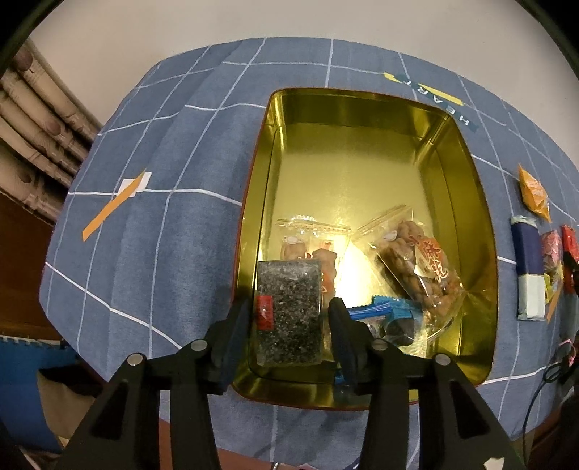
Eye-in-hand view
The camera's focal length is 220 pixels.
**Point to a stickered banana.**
not in the image

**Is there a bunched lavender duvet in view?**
no

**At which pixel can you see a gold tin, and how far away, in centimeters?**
(470, 188), 13.5 cm

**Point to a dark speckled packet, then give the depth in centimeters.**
(290, 311), 11.3 cm

